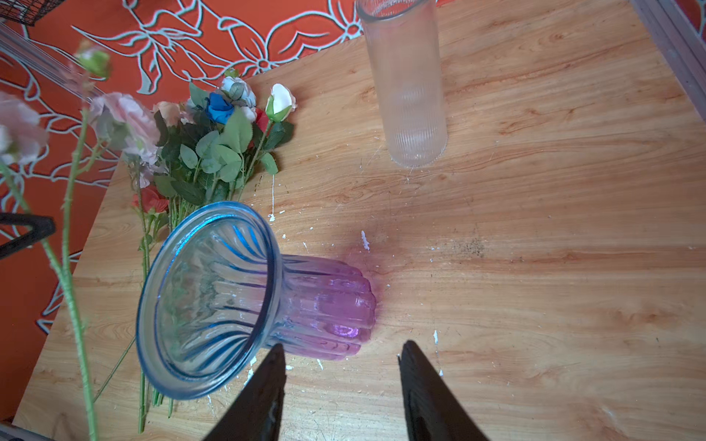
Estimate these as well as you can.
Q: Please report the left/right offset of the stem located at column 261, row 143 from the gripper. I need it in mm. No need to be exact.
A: 145 mm to the left
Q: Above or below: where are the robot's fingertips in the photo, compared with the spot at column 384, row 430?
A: above
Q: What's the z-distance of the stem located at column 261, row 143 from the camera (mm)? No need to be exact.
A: about 445 mm
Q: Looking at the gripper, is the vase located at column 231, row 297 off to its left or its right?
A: left
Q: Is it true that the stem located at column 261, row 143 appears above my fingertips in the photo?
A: yes
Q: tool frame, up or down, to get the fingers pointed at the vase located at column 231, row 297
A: down
